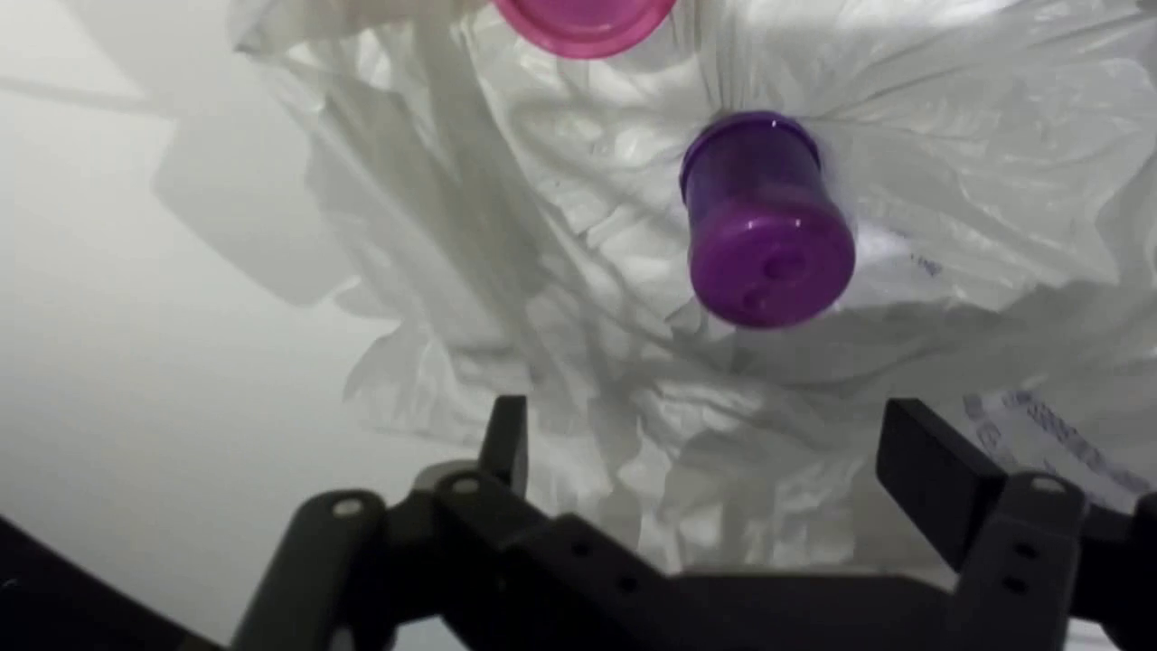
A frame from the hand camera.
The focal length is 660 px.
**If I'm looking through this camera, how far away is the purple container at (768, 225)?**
It's roughly 17.8 cm from the lens.

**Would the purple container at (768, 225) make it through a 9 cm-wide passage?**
yes

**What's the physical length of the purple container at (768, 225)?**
6.9 cm.

